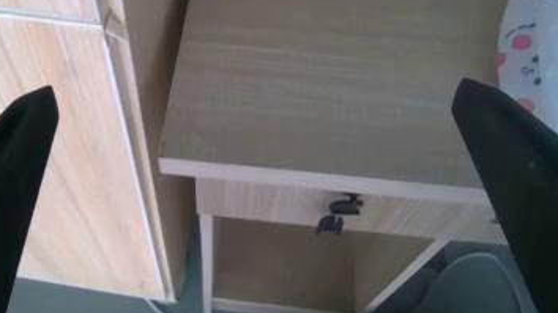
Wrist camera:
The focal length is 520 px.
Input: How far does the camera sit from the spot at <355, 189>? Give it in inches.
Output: It's roughly 18.5 in from the lens.
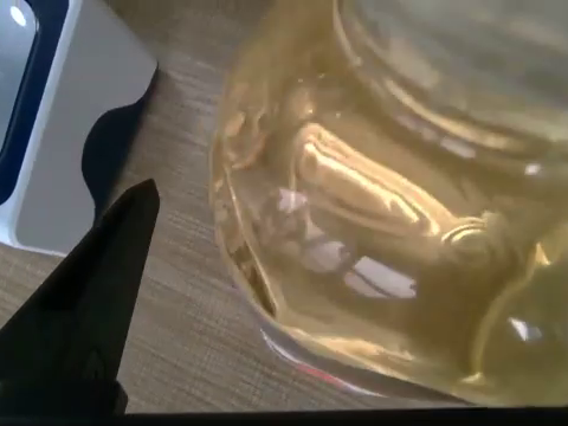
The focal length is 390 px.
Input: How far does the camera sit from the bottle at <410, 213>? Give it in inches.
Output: It's roughly 6.9 in from the lens.
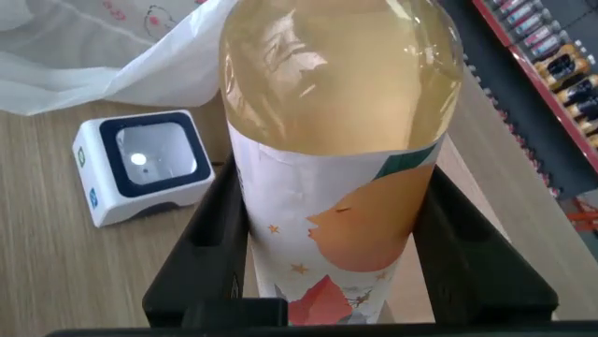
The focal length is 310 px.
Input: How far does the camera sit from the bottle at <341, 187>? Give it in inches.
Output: It's roughly 2.9 in from the lens.
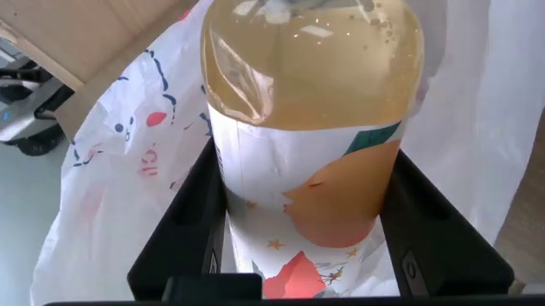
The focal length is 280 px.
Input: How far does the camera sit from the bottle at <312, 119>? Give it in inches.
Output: It's roughly 2.7 in from the lens.
